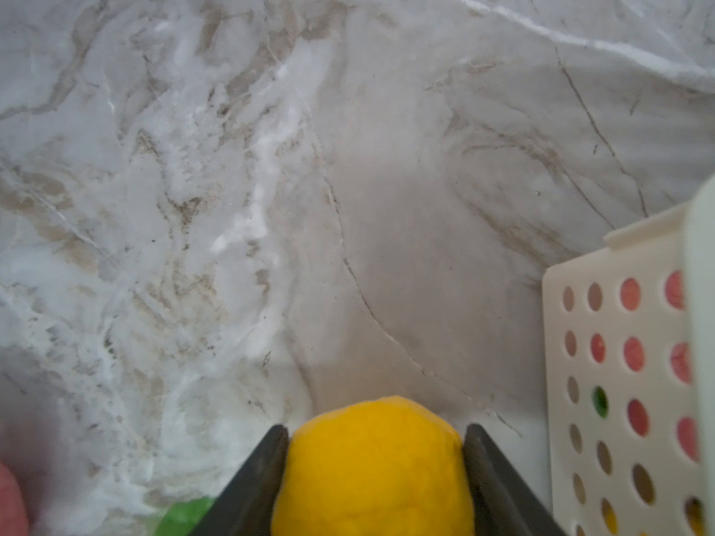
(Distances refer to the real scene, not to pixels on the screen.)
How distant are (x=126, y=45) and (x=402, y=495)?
0.683 ft

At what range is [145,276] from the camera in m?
0.14

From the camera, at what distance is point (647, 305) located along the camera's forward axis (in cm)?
7.3

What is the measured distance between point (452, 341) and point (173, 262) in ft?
0.41

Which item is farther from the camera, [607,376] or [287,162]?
[287,162]

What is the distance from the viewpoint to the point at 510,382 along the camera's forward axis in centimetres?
13.1

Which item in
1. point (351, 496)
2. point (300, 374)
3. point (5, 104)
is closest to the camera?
point (351, 496)

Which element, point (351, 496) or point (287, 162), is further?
point (287, 162)

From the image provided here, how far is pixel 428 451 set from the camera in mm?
81

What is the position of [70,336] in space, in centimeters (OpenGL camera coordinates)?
(-11.9, -2.6, -14.2)

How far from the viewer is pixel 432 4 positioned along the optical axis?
0.15 meters

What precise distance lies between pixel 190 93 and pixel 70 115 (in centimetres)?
5.5

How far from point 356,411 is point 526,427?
3.31 inches

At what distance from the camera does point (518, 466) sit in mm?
127

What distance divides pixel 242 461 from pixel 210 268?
2.94 inches

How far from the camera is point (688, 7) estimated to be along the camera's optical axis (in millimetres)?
149

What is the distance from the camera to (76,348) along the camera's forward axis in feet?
0.46

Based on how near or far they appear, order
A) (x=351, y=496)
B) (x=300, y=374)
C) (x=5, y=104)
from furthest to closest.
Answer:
(x=5, y=104), (x=300, y=374), (x=351, y=496)

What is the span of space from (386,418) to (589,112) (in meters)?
0.16

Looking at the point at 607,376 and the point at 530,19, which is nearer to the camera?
the point at 607,376

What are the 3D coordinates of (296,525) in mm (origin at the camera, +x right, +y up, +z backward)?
(-14, -56, -77)

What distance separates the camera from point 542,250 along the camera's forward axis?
5.41 inches

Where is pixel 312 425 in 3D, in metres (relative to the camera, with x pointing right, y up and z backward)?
(-0.012, -0.040, -0.090)
